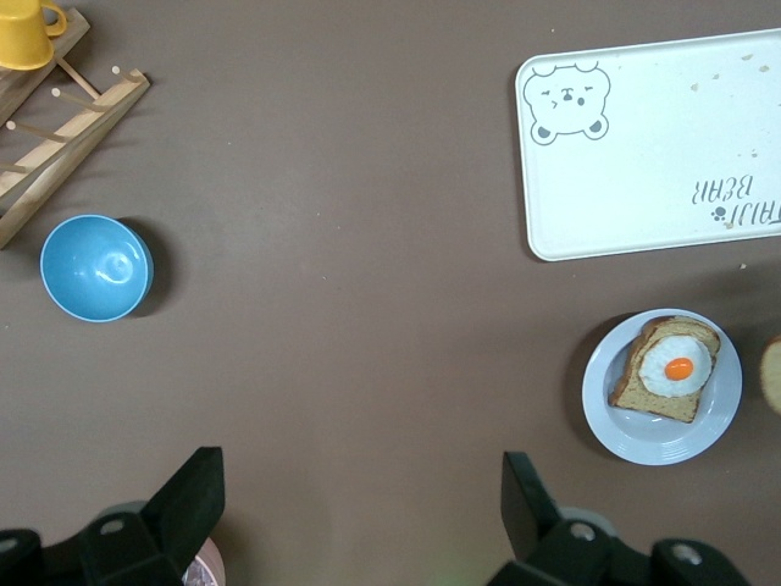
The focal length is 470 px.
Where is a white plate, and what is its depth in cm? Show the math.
Pixel: (643, 438)
Endpoints: (583, 387), (741, 387)
Span in pixels = 741 - 583 = 158 px
Actual span ≈ 21.8 cm
Distance from the camera = focal length · actual span / span in pixels = 470 · 21.8 / 158 = 64.8 cm
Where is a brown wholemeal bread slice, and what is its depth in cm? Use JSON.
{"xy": [630, 393], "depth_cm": 64.1}
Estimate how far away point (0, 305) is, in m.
0.648
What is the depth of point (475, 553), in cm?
69.9
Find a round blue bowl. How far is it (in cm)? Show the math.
Pixel: (95, 261)
Endpoints: (56, 228), (134, 306)
Span in pixels = √((134 - 56)² + (306 - 228)²) = 110 px
Actual span ≈ 13.5 cm
Distance from the camera = focal length · actual span / span in pixels = 470 · 13.5 / 110 = 57.7 cm
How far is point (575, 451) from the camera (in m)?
0.682
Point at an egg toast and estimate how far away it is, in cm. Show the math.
Pixel: (668, 372)
Endpoints: (649, 412), (686, 318)
Span in pixels = √((686 - 649)² + (412 - 318)²) = 101 px
Actual span ≈ 13.8 cm
Distance from the camera = focal length · actual span / span in pixels = 470 · 13.8 / 101 = 64.2 cm
